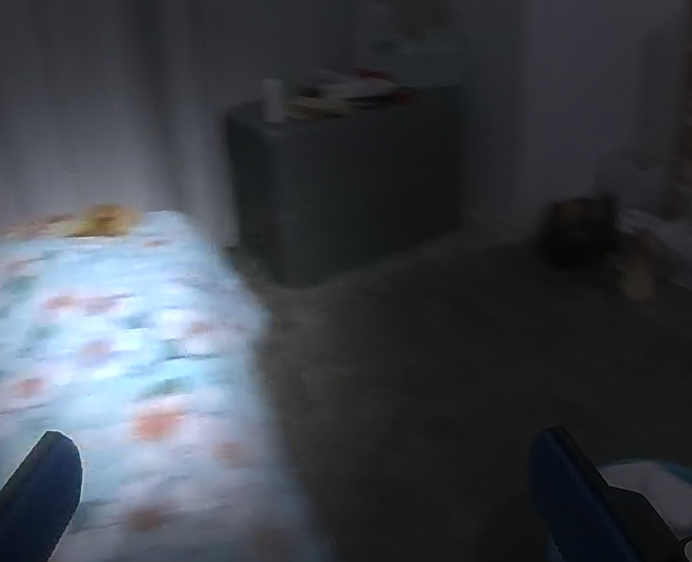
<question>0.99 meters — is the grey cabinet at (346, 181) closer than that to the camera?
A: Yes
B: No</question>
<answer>B: No</answer>
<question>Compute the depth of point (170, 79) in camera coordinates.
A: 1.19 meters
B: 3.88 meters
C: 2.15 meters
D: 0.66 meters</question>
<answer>A: 1.19 meters</answer>
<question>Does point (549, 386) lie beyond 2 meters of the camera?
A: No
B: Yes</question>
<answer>A: No</answer>
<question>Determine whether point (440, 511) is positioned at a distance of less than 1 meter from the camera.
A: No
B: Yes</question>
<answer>B: Yes</answer>
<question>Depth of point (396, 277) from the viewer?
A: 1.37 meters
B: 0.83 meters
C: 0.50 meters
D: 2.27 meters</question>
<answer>A: 1.37 meters</answer>
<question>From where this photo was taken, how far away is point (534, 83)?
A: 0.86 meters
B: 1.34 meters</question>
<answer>B: 1.34 meters</answer>
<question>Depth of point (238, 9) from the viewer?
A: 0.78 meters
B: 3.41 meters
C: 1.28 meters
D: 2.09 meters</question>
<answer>C: 1.28 meters</answer>
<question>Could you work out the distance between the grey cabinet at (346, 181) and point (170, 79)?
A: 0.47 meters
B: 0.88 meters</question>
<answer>A: 0.47 meters</answer>
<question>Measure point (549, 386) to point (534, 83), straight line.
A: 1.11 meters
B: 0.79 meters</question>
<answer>B: 0.79 meters</answer>
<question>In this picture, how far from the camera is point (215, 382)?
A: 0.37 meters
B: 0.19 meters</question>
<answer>A: 0.37 meters</answer>
